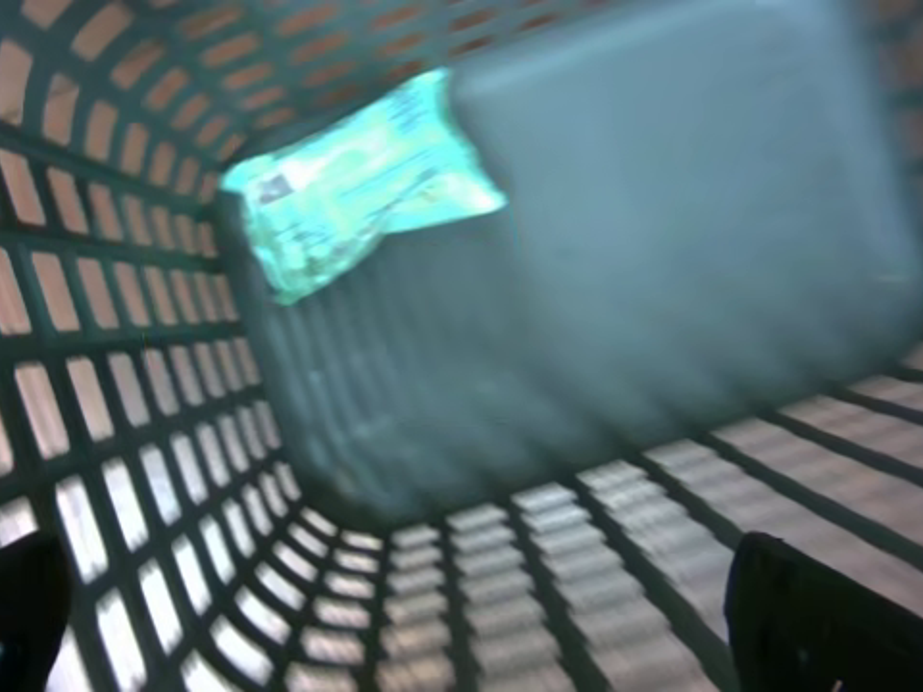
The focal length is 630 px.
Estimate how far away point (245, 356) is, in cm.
33.5
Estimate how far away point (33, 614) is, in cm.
8.4
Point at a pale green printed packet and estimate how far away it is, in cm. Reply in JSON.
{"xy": [383, 175], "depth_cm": 32.7}
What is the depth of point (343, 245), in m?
0.32
